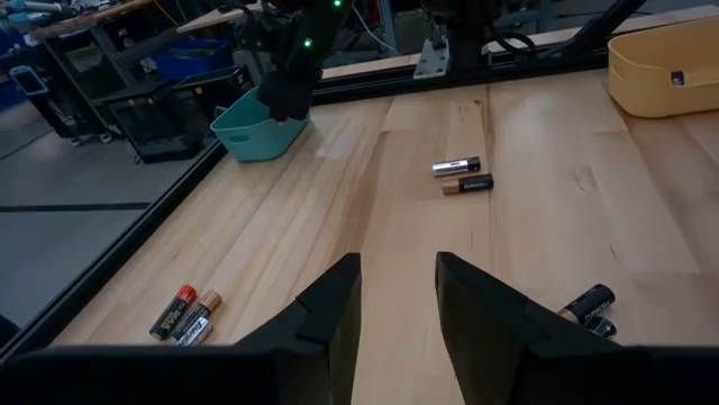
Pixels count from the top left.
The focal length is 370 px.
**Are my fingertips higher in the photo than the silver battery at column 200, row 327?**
Yes.

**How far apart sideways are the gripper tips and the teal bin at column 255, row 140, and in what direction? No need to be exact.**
Left 15 centimetres.

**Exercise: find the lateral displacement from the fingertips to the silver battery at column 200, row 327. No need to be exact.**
Left 14 centimetres.

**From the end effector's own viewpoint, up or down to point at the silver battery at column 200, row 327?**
Down.

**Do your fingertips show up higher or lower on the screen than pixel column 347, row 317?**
Higher.

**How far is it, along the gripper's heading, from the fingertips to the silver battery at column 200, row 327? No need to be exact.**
Approx. 14 centimetres.

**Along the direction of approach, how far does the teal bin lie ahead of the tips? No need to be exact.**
Approx. 39 centimetres.

